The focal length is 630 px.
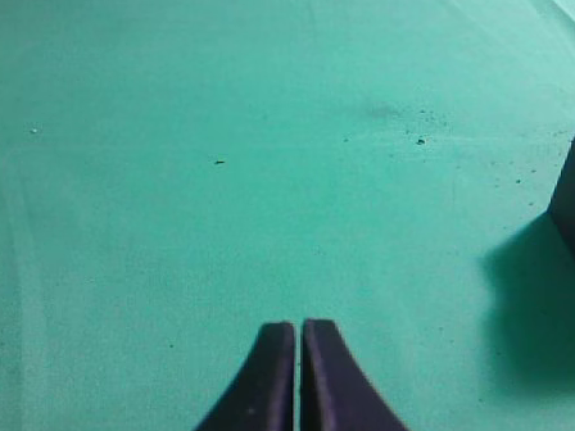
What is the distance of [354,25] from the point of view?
540 millimetres

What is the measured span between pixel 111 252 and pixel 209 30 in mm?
266

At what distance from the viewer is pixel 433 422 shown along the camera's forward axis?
0.259 meters

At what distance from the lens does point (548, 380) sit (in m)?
0.274

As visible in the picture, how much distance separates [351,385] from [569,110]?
0.408m

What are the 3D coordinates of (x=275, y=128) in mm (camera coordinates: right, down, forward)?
(-8, -58, 420)

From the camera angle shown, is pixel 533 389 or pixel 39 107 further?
pixel 39 107

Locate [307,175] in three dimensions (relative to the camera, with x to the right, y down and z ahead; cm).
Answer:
(1.2, -2.5, 38.3)

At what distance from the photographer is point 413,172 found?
15.20 inches

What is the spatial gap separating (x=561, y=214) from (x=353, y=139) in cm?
13.5

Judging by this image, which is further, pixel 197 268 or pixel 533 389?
pixel 197 268

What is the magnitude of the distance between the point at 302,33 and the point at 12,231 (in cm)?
29.1

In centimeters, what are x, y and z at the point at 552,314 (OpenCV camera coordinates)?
(12.6, 4.7, 30.2)

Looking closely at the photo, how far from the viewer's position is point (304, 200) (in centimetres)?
36.5

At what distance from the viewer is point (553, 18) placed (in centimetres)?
55.3

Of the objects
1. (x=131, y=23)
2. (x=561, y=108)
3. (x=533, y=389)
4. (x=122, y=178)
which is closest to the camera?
(x=533, y=389)

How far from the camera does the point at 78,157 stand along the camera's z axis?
396mm

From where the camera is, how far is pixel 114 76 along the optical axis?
471mm

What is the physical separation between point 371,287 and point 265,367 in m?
0.222

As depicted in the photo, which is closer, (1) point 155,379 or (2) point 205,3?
(1) point 155,379

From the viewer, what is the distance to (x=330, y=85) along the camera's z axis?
464 millimetres

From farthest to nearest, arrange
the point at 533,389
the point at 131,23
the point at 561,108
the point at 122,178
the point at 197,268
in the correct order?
the point at 131,23 > the point at 561,108 > the point at 122,178 > the point at 197,268 > the point at 533,389

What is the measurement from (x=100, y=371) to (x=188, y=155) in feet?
0.529
